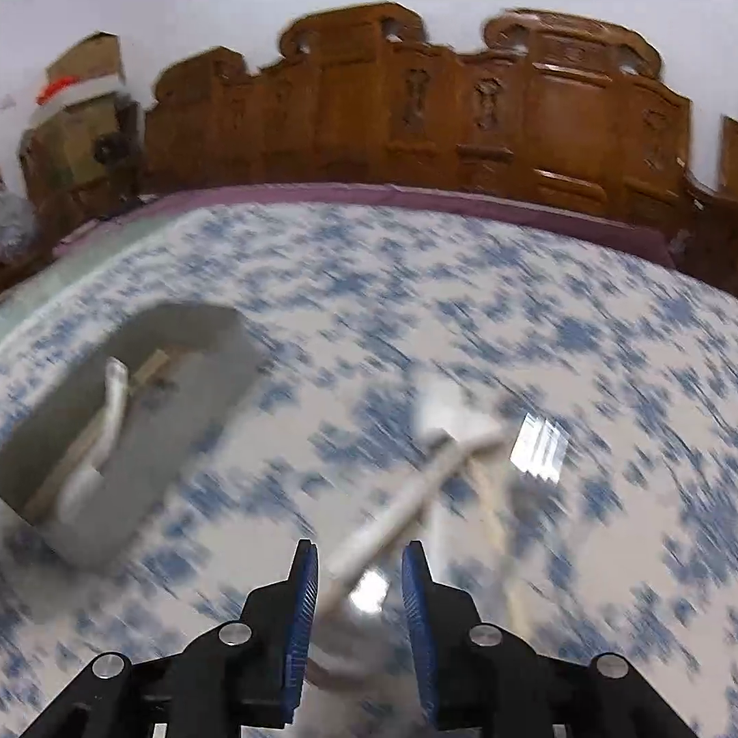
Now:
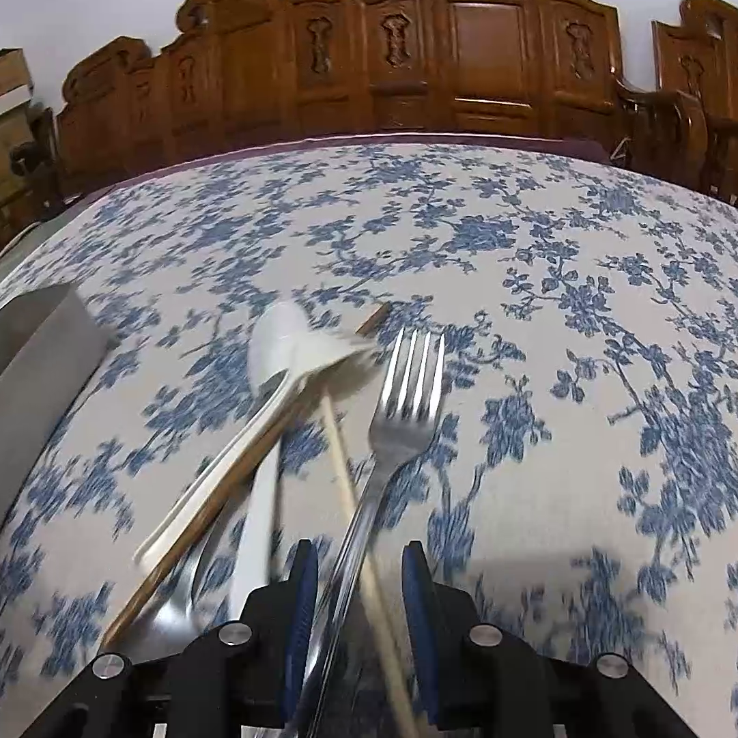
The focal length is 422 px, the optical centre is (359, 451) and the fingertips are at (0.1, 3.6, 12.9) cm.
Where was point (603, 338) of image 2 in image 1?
[661, 440]
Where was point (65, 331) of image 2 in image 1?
[232, 352]
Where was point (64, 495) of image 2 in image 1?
[234, 502]
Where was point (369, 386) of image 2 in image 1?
[504, 457]
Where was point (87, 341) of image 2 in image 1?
[246, 365]
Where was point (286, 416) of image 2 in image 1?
[450, 472]
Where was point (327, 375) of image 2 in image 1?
[481, 447]
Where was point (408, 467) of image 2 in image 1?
[539, 522]
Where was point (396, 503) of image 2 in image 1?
[531, 548]
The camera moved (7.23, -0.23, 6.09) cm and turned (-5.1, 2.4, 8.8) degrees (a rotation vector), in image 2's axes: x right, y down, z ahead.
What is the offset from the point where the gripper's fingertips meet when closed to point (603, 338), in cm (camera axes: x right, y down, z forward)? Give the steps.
Match in image 1: (661, 440)
Lens distortion: too large to triangulate
Depth by eye ~ 19.1 cm
Right of the camera ~ 13.0 cm
Down from the camera ~ -6.0 cm
From the fingertips = (right, down, depth) - fingertips = (13.0, -6.0, 19.1) - (0.1, 3.6, 12.9) = (12.9, -9.6, 6.2) cm
Would closing now pinch that exact spot? no
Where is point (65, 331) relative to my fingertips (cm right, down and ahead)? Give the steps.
Match in image 1: (232, 352)
Lens distortion: too large to triangulate
Depth by eye ~ 20.6 cm
Right of the camera ~ -18.2 cm
Down from the camera ~ -7.4 cm
From the fingertips = (right, down, depth) - fingertips = (-18.2, -7.4, 20.6) - (0.1, 3.6, 12.9) = (-18.3, -11.0, 7.7) cm
Would closing now pinch that exact spot? no
